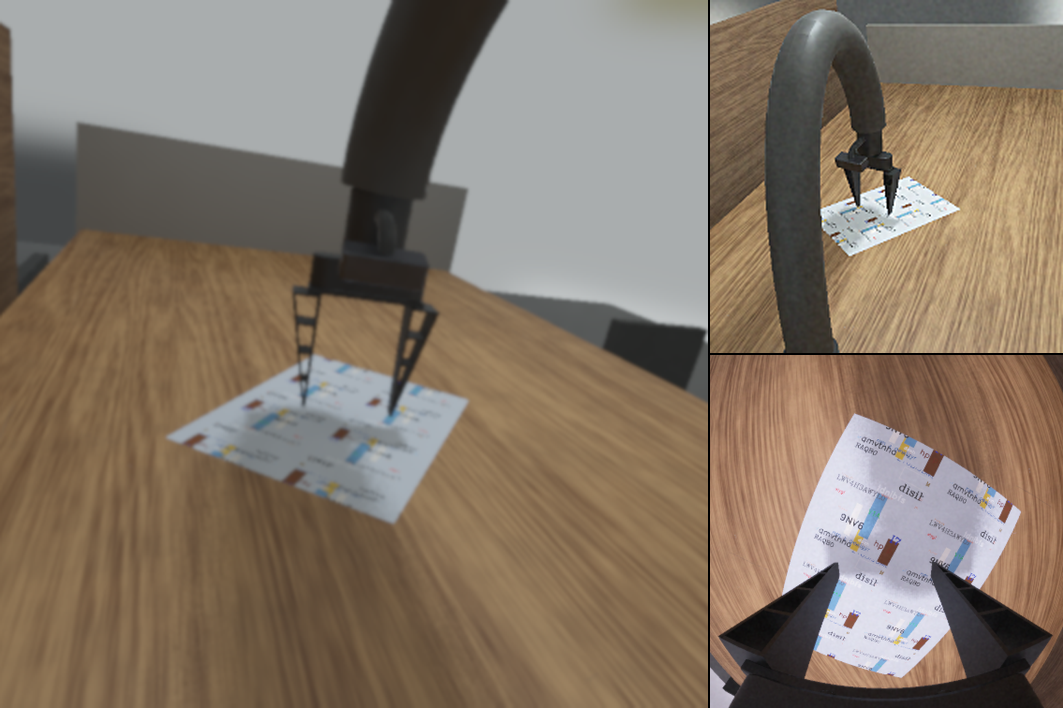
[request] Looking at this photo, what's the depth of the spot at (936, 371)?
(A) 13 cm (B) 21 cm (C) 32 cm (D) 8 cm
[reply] A
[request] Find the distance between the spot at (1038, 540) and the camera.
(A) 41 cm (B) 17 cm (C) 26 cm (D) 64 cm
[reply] B
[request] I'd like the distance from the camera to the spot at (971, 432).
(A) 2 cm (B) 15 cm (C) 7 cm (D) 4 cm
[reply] B
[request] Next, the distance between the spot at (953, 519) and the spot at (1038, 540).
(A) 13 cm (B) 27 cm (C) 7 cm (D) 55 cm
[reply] A
